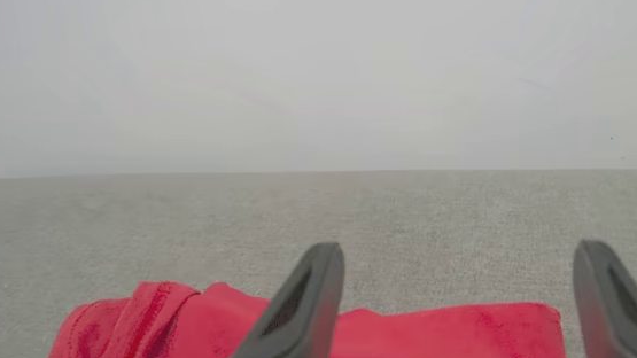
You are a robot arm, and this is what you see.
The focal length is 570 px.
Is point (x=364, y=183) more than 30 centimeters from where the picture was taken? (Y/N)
Y.
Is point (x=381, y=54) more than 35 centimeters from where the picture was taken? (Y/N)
Y.
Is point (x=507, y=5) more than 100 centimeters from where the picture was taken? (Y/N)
N.
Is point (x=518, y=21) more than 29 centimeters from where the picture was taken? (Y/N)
Y.
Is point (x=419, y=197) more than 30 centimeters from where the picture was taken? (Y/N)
Y.
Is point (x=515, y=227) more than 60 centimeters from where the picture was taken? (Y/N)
N.
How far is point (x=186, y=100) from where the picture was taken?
About 69.5 centimeters.
